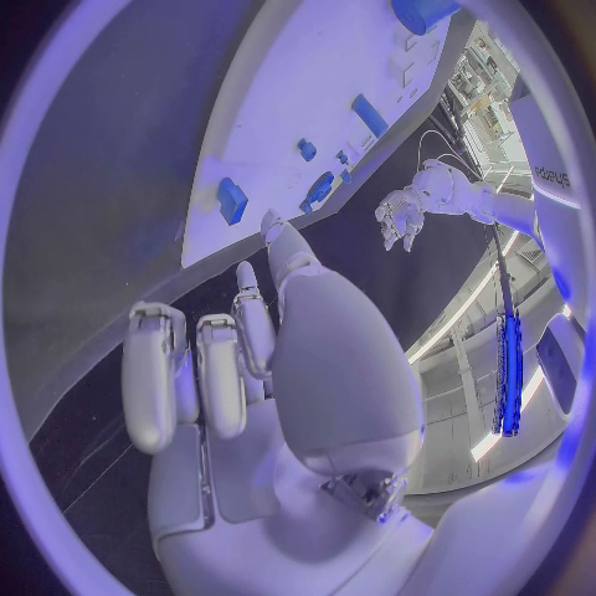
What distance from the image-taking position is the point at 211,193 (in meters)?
0.113

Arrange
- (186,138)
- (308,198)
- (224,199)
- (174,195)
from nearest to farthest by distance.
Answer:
1. (186,138)
2. (174,195)
3. (224,199)
4. (308,198)

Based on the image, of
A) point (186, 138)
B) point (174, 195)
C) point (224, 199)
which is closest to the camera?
point (186, 138)

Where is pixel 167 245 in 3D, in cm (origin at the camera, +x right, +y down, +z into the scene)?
(-10.8, -3.6, 11.9)

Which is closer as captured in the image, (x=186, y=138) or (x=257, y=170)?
(x=186, y=138)

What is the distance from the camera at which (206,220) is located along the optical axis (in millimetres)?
135

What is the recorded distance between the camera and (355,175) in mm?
450

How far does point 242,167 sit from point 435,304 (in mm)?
1480

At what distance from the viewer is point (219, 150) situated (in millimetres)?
78

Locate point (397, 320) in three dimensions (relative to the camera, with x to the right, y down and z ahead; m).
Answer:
(0.800, 0.141, 1.116)

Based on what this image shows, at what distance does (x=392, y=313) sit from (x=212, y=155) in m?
1.305

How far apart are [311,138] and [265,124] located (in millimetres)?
65

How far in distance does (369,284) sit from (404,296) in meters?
0.307

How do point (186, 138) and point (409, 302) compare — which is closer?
point (186, 138)

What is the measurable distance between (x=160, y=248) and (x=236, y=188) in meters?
0.077

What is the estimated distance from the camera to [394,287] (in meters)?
1.055

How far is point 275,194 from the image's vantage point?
7.78 inches

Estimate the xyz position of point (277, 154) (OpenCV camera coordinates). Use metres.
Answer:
(-0.012, -0.091, 0.115)

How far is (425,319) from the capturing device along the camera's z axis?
1075 mm

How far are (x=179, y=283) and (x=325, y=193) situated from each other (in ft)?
0.880

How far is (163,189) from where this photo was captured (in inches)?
3.09

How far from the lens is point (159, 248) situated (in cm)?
11.3
